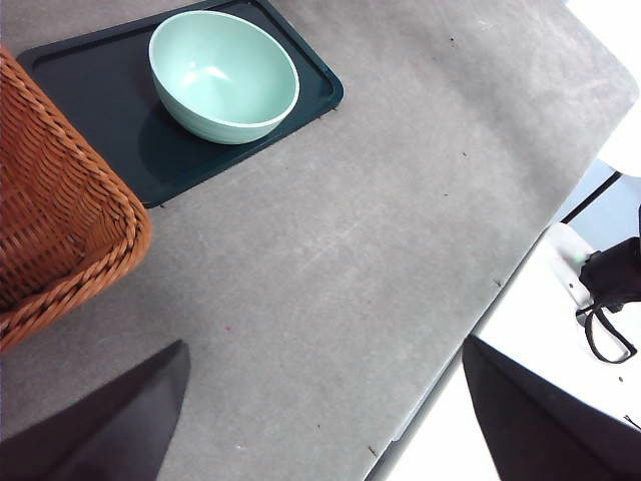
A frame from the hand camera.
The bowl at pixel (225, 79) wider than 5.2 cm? yes
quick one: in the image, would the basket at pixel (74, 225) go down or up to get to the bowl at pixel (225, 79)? up
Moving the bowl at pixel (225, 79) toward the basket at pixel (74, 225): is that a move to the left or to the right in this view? left
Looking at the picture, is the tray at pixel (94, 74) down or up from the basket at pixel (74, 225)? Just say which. up
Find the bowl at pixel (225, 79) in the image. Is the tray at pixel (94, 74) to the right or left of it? left
